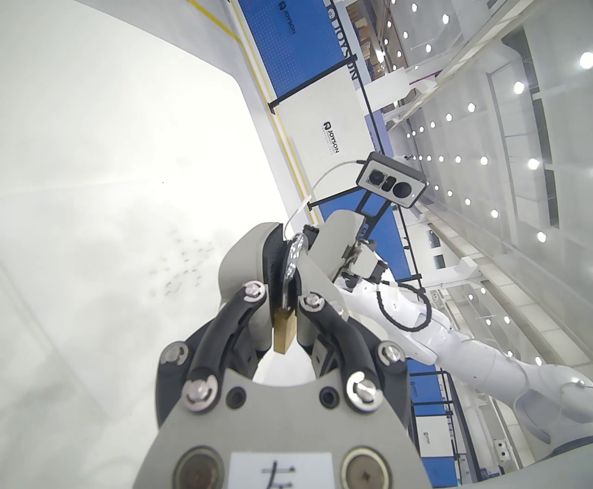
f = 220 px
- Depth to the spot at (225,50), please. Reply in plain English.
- The camera is separated from the spot at (225,50) by 2.05 m.
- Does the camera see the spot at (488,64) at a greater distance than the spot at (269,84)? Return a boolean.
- true
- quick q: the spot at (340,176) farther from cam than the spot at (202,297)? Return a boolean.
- true
